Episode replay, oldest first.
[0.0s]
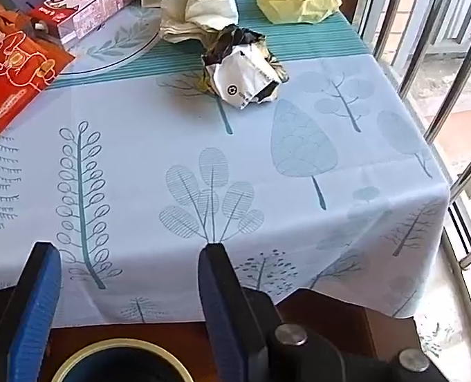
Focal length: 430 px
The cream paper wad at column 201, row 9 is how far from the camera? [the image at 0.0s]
roughly 39.3 centimeters

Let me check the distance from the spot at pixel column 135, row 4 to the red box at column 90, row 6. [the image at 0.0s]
roughly 7.2 centimeters

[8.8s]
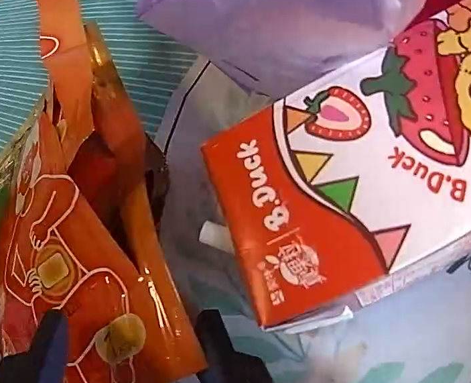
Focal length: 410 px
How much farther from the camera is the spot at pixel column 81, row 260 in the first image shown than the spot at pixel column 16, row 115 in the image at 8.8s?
10.5 centimeters

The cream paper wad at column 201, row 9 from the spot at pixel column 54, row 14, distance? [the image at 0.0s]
roughly 15.6 centimeters

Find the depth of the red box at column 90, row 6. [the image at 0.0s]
roughly 41.1 centimeters

